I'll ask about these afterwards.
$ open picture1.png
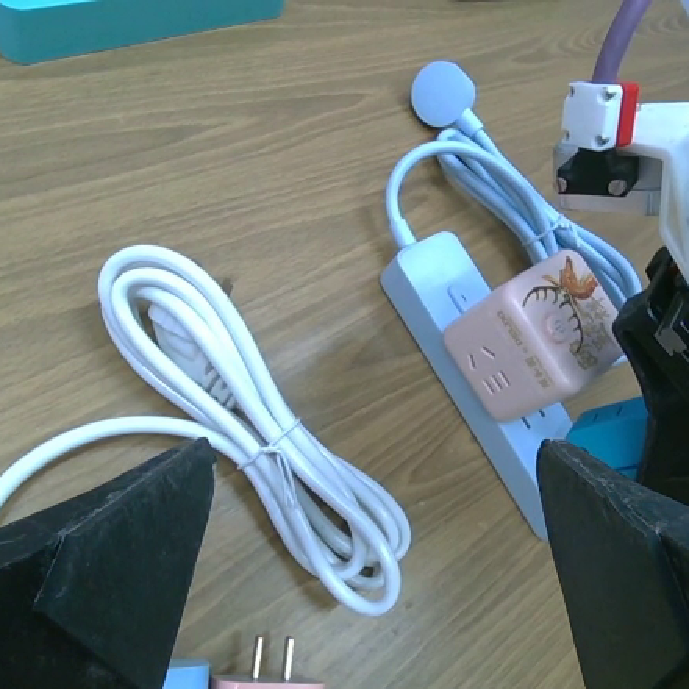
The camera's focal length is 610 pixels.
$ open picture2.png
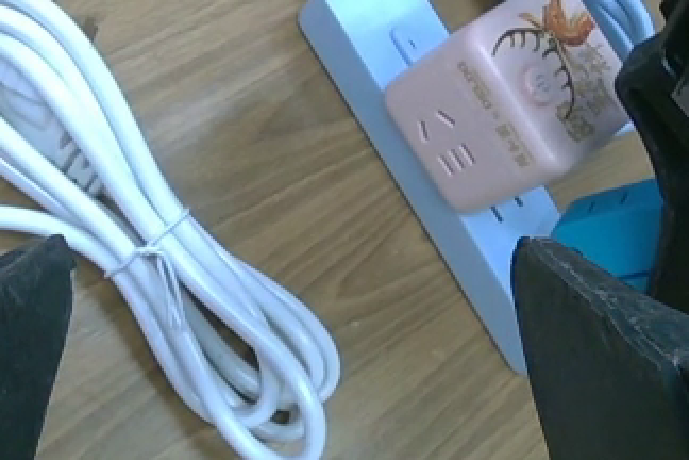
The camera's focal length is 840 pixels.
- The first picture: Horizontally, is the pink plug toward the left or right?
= right
